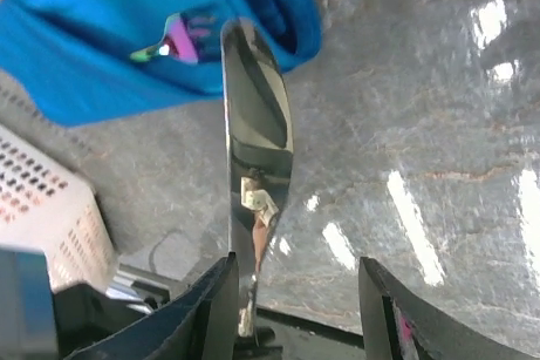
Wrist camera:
How deep is the blue cloth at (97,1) relative to the fingertips, in the gripper's pointing direction?
A: 0.070 m
B: 0.131 m
Answer: B
Which way to the blue cloth from the tool tip, left or right?
A: right
B: left
Answer: B
